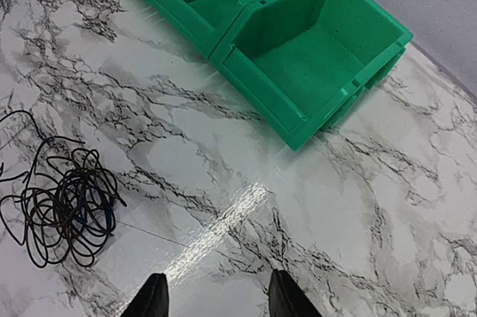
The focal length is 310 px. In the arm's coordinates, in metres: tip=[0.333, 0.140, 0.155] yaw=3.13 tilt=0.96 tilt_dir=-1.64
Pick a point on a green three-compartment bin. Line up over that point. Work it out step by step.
Green three-compartment bin: at (300, 41)
Going straight down, the gripper lands at: (203, 287)
Error right in the image ≈ 0.112 m
Error up in the image ≈ 0.263 m
Image right, in the arm's axes = (cos(yaw), sin(yaw)) = (cos(3.13), sin(3.13)) = (-1.000, 0.012)
Image up, in the arm's axes = (-sin(yaw), cos(yaw)) = (-0.012, -1.000)
Move = error right * image right + error up * image up = 0.112 * (-1.000, 0.012) + 0.263 * (-0.012, -1.000) = (-0.115, -0.262) m
New position = tip + move = (0.333, 0.140) + (-0.115, -0.262) = (0.218, -0.122) m
Length of the move = sqrt((-0.115)^2 + (-0.262)^2) = 0.286 m
Lined up already (within 0.02 m)? 0.286 >= 0.02, so no
